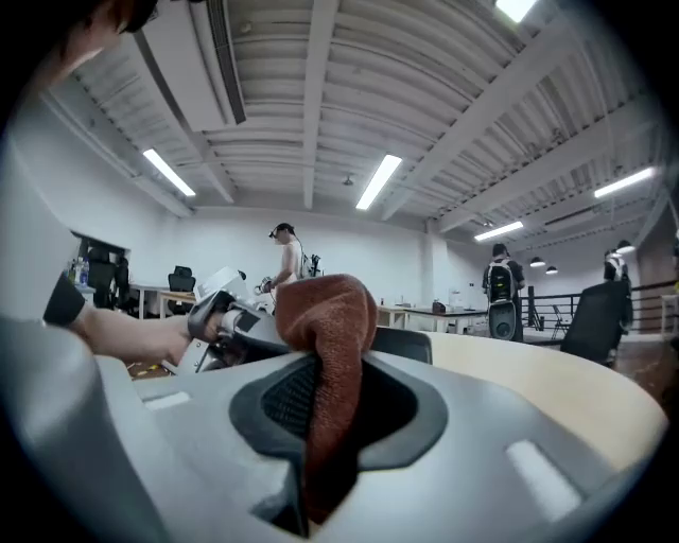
### Which has the lower depth value, the spot at pixel (271,265) or the brown cloth at (334,312)? Format: JSON
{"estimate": "brown cloth at (334,312)"}

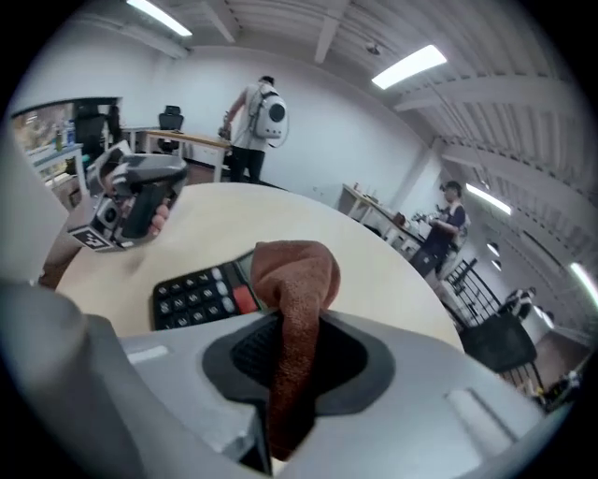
### Which has the lower depth value, the calculator at (198,297) or the spot at pixel (340,168)? Format: JSON
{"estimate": "calculator at (198,297)"}

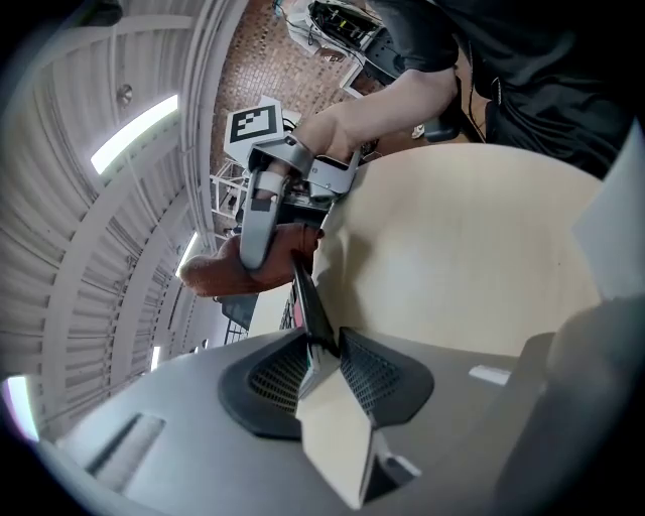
### Which has the lower depth value, the spot at pixel (198,176) or the spot at pixel (288,265)? Format: JSON
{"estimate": "spot at pixel (288,265)"}

